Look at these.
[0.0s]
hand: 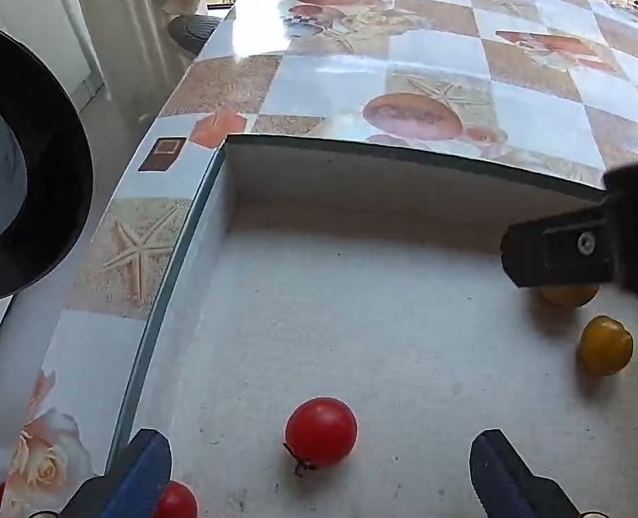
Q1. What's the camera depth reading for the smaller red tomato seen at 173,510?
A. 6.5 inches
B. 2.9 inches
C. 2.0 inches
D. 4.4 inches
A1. D.

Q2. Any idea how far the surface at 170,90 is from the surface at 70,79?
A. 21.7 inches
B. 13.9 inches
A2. B.

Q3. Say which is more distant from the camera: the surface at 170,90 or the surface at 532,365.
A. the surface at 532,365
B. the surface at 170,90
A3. B.

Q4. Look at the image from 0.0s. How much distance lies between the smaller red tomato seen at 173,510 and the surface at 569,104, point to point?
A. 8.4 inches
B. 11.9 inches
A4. B.

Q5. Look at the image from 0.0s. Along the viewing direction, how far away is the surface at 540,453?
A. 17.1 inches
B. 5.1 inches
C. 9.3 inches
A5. B.

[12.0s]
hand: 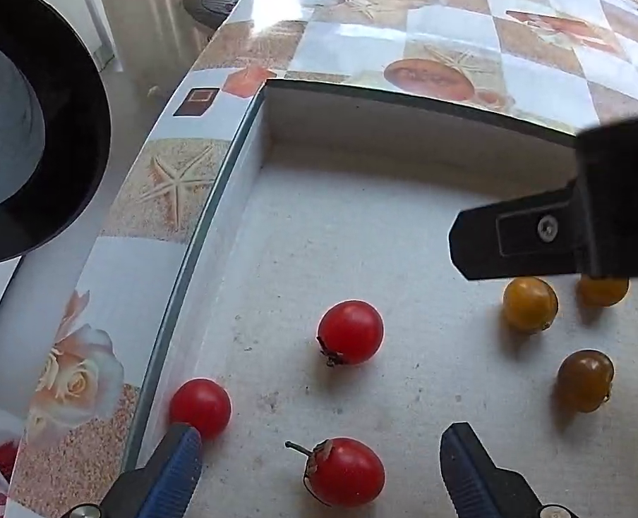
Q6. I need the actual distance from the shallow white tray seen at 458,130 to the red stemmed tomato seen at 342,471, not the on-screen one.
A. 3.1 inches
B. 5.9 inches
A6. B.

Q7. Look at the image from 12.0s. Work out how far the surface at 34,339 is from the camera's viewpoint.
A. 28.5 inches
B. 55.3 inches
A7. A.

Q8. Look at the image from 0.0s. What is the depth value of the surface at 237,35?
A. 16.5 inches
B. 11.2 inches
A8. B.

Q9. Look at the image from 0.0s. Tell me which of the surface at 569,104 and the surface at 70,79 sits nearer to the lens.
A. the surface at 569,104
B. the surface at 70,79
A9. A.

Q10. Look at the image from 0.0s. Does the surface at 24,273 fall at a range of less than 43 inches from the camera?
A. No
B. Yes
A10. B.

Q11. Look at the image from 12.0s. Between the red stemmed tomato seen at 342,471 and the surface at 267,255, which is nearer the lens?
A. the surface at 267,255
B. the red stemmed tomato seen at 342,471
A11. B.

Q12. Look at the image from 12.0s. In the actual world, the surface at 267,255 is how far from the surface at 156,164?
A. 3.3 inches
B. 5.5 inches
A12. A.

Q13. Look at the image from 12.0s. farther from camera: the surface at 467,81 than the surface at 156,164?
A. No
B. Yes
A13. B.

